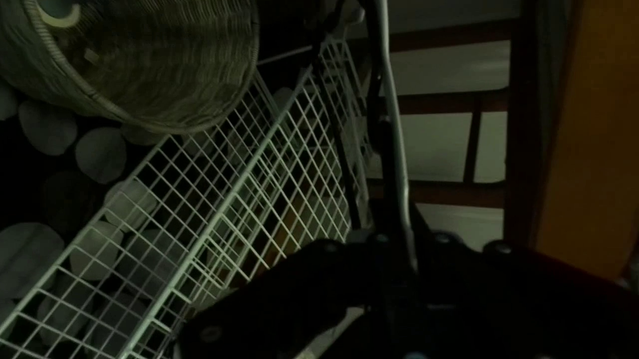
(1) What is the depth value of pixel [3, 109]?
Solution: About 48.0 centimetres.
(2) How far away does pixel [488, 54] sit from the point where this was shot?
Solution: That's 122.3 centimetres.
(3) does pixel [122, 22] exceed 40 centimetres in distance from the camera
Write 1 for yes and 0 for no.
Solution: 1
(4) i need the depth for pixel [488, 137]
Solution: It's about 98.1 centimetres away.
